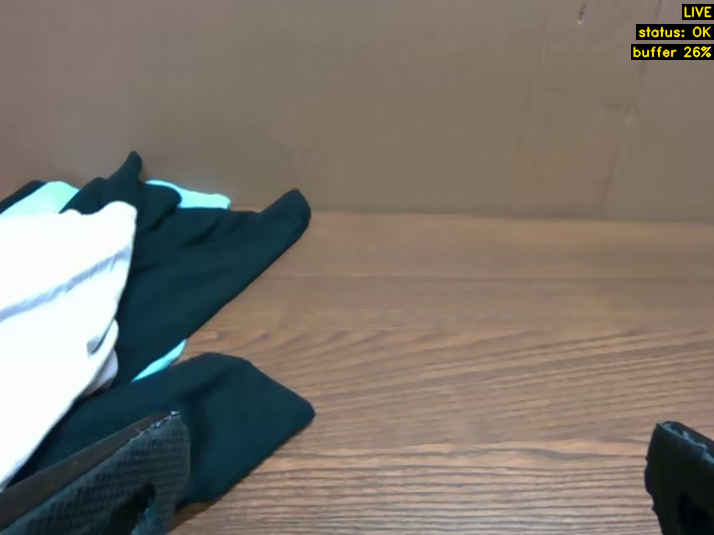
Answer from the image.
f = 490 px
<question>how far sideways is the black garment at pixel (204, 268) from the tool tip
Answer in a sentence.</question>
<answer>That's 200 mm to the left.</answer>
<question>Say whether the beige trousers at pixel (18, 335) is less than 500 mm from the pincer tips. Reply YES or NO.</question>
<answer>YES.</answer>
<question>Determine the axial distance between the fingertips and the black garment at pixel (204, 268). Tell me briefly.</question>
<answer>Approx. 326 mm.</answer>
